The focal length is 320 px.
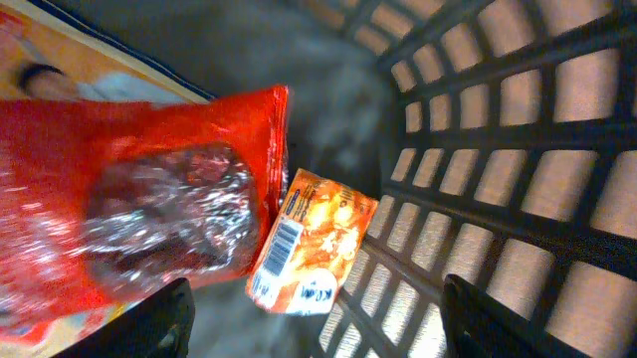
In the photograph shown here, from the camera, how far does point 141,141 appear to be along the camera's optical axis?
14.1 cm

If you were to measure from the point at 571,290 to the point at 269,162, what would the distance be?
129 millimetres

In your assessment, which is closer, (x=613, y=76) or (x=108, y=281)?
(x=613, y=76)

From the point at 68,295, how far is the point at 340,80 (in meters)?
0.177

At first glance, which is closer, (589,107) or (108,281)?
(589,107)

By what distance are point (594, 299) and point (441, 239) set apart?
60 millimetres

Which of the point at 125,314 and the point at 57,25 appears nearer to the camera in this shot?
the point at 125,314

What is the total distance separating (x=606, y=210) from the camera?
0.295 feet

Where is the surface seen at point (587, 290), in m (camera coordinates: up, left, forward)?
(-0.031, -0.074, 0.088)

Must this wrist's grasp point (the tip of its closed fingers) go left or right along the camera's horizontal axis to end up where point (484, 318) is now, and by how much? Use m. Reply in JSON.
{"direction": "right", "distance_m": 0.038}

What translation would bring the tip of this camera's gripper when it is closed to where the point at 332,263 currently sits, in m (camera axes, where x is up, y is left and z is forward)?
(-0.013, -0.008, 0.085)

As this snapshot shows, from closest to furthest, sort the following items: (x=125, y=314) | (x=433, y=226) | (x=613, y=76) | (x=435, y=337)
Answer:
(x=125, y=314), (x=613, y=76), (x=435, y=337), (x=433, y=226)

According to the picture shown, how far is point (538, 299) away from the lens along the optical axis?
3.86 inches

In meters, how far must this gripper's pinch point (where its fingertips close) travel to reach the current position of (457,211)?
0.078

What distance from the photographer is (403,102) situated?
196 millimetres

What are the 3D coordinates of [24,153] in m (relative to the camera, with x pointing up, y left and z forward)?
(0.010, 0.116, 0.125)

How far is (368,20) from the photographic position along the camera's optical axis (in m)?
0.166

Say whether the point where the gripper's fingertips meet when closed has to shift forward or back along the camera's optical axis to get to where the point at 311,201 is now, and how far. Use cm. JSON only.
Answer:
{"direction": "forward", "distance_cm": 6.4}

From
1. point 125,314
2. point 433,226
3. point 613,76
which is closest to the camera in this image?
point 125,314

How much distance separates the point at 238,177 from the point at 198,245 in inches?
1.47

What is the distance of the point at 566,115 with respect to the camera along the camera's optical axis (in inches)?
4.18

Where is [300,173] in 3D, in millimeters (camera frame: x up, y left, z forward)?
(3, 10, 168)

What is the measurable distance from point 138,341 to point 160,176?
90 mm

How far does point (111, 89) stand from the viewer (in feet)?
0.523

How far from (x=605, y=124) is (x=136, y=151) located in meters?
0.171

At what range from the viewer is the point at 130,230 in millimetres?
140

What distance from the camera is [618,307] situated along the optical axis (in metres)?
0.082
